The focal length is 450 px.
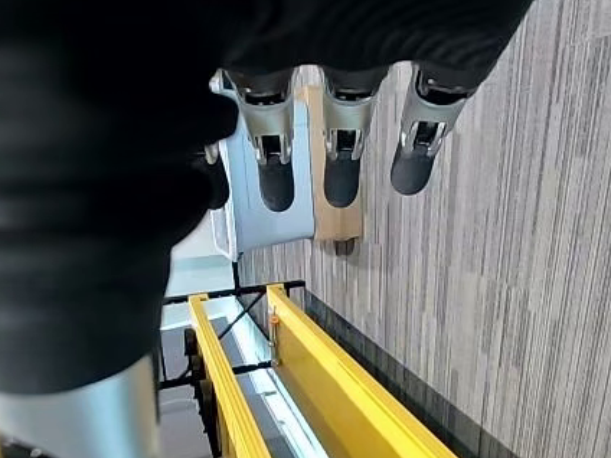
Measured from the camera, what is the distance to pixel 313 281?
5.751 ft

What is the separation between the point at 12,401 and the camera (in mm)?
60

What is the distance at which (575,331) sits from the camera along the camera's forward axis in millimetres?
732

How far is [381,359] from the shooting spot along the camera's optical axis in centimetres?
132.8

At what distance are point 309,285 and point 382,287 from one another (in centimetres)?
55.5

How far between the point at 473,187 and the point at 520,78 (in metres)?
0.213

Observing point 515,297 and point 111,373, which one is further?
point 515,297

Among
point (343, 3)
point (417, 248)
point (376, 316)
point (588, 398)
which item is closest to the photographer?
point (343, 3)

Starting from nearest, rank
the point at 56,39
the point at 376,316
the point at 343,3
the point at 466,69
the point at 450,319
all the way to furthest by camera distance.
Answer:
the point at 56,39 → the point at 343,3 → the point at 466,69 → the point at 450,319 → the point at 376,316

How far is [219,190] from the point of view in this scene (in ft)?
0.517

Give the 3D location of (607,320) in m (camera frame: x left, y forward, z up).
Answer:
(-0.464, 0.683, -0.141)

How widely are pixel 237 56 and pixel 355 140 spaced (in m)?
0.103

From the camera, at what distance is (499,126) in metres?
0.860

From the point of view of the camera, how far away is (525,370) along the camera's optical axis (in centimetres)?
83.0

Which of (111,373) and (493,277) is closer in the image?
(111,373)

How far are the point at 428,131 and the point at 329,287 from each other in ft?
4.921

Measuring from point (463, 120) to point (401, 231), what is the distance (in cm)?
32.7

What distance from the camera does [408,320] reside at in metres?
1.173

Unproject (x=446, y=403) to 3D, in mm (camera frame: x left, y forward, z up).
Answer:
(-338, 1052, -421)

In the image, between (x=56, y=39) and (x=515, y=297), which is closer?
(x=56, y=39)

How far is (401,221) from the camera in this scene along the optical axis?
1168 mm

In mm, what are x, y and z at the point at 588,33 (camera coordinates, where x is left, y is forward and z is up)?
(-413, 691, 282)

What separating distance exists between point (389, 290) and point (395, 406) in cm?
35.3
